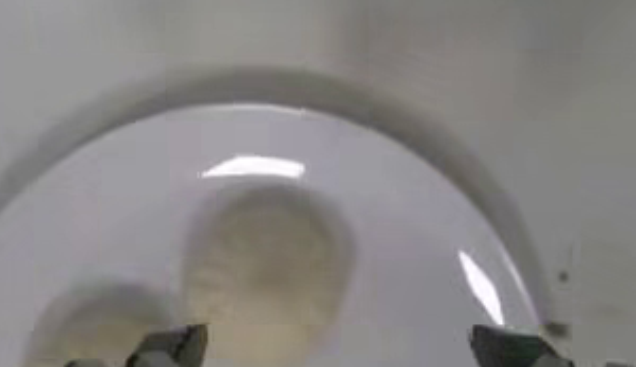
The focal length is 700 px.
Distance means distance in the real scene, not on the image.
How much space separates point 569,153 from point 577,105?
1.08 inches

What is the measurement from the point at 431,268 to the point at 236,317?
0.336ft

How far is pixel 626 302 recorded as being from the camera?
0.382m

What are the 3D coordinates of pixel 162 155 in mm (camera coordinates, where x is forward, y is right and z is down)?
(332, -75, -13)

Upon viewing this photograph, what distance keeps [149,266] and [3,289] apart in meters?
0.068

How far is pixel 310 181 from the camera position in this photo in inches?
13.71

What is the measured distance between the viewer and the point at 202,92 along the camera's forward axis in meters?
0.357

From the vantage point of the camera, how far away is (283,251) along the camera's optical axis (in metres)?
0.351

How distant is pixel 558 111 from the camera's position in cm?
38.2

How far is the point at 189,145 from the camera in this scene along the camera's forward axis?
1.095 ft

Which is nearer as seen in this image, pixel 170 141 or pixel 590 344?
pixel 170 141

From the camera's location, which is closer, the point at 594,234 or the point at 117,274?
the point at 117,274

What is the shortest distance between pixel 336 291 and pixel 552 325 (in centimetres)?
12.1

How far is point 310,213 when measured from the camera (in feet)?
1.153

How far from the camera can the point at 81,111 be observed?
34.9 cm

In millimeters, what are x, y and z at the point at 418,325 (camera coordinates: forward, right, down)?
(361, 52, 73)

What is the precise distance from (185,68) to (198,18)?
2.8 cm

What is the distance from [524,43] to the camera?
0.381 meters

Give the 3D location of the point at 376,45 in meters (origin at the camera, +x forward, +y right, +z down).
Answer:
(0.370, 0.031, -0.073)

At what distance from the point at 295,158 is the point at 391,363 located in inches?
4.62

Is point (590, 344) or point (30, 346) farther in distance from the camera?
point (590, 344)
